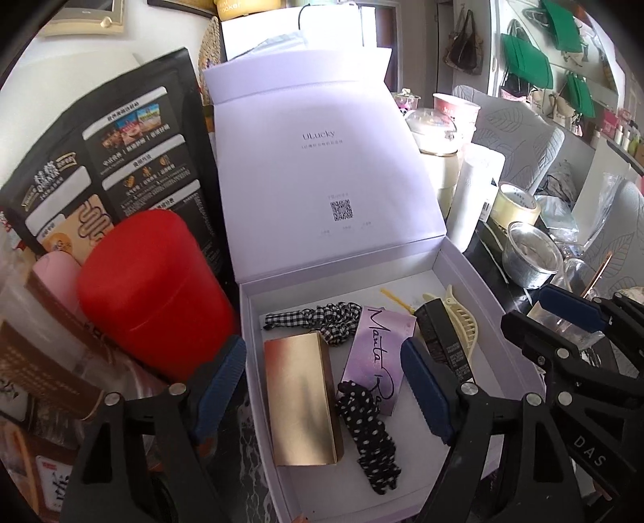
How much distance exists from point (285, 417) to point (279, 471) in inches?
1.80

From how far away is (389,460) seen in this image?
0.136m

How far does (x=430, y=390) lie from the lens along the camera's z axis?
0.077 meters

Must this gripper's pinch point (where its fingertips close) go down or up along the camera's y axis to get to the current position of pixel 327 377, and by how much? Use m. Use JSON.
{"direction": "down", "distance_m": 0.042}

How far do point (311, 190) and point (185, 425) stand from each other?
0.706 feet

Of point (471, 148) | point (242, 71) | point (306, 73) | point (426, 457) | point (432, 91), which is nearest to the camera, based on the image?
point (426, 457)

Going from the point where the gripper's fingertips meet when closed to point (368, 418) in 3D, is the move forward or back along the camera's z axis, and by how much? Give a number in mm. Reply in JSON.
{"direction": "forward", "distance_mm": 26}

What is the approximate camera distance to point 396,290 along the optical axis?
0.266m

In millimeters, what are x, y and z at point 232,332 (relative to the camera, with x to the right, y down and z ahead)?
(-75, 51, 197)

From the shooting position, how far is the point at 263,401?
0.553 ft

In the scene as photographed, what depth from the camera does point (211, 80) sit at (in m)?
0.194

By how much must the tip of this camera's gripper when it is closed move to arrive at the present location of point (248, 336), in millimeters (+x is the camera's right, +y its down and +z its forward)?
(-59, 17, 62)

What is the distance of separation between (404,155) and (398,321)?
0.179m

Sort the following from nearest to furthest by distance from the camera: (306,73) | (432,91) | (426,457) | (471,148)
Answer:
1. (426,457)
2. (306,73)
3. (471,148)
4. (432,91)

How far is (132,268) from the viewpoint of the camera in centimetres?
11.4

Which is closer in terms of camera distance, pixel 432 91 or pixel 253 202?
pixel 253 202

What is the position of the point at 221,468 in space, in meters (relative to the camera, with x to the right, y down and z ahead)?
(-0.088, 0.174, 0.155)

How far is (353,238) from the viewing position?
0.230m

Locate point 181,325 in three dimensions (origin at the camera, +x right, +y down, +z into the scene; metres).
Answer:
(-0.090, 0.034, 0.139)

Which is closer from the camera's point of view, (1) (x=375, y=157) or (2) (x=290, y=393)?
(2) (x=290, y=393)

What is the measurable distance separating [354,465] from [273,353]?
117mm

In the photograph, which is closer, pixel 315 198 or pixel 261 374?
pixel 261 374

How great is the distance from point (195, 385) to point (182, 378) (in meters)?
0.119

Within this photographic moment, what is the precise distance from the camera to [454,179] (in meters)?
0.267

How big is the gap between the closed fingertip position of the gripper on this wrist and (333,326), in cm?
8.8

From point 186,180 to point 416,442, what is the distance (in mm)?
308

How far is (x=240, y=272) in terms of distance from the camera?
0.218 m
